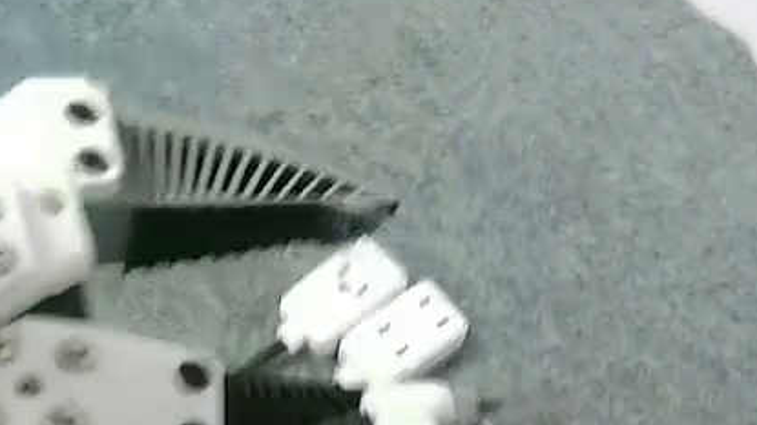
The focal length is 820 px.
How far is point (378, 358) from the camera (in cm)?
32.2
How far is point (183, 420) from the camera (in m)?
0.133
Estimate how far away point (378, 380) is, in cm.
31.8
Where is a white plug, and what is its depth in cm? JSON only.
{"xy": [358, 279], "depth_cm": 33.6}
